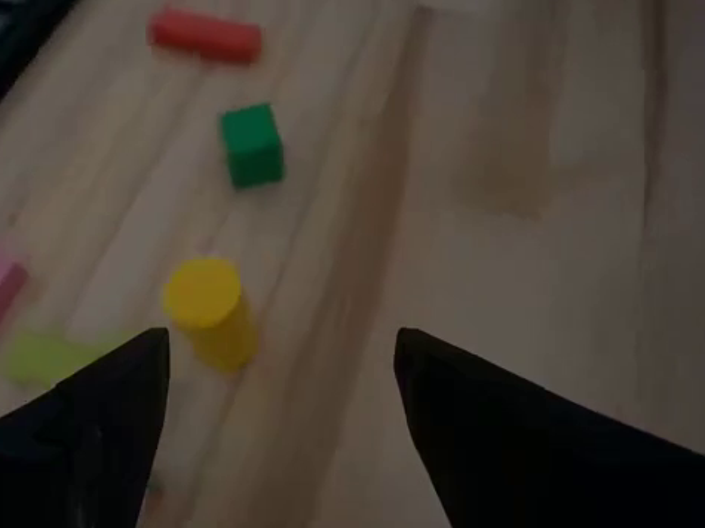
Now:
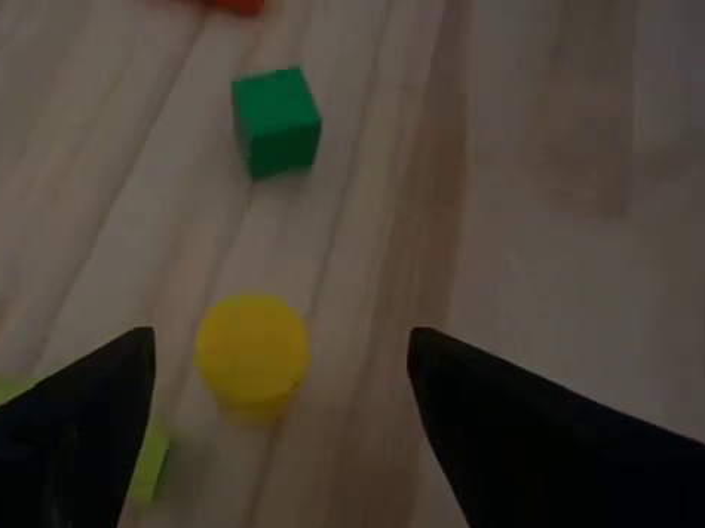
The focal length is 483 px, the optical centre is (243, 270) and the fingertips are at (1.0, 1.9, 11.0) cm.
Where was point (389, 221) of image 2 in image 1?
[339, 221]
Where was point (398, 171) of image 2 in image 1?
[349, 183]
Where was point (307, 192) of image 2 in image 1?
[277, 198]
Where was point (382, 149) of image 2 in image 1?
[338, 166]
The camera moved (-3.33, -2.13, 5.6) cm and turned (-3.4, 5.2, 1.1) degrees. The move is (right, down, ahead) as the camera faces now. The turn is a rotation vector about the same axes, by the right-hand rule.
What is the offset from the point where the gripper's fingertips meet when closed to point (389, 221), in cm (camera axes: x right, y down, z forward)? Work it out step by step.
In image 1: (339, 221)
Lens distortion: small
Corrected for the turn = (339, 221) rotated by (3.4, -5.2, -1.1) degrees = (293, 191)
Shift in x = 293 − 389 = -96 px
Pixels from centre = 293 − 243 = 50 px
Depth = (focal length × move right − pixels from centre × move ahead) / shift = (483 × (-3.33) − 50 × 5.6) / (-96) = (-1608.39 − 280) / (-96) = -1888.39 / (-96) = 19.7 cm
Right of the camera = (x − centre x) × depth / focal length = (389 − 243) × 19.7 / 483 = 6.0 cm
Down from the camera = (y − centre y) × depth / focal length = (221 − 270) × 19.7 / 483 = -2.0 cm
From the fingertips = (right, down, depth) − fingertips = (6.0, -2.0, 19.7) − (1.0, 1.9, 11.0) = (5.0, -3.9, 8.7) cm
Between the fingers? no
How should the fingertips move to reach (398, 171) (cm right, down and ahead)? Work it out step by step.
In image 1: (349, 183)
Lens distortion: small
Corrected for the turn = (349, 183) rotated by (3.4, -5.2, -1.1) degrees = (303, 153)
Shift in x = 303 − 398 = -95 px
Pixels from centre = 303 − 243 = 60 px
Depth = (focal length × move right − pixels from centre × move ahead) / shift = (483 × (-3.33) − 60 × 5.6) / (-95) = (-1608.39 − 336) / (-95) = -1944.39 / (-95) = 20.5 cm
Right of the camera = (x − centre x) × depth / focal length = (398 − 243) × 20.5 / 483 = 6.6 cm
Down from the camera = (y − centre y) × depth / focal length = (171 − 270) × 20.5 / 483 = -4.2 cm
From the fingertips = (right, down, depth) − fingertips = (6.6, -4.2, 20.5) − (1.0, 1.9, 11.0) = (5.6, -6.1, 9.5) cm
Between the fingers? no
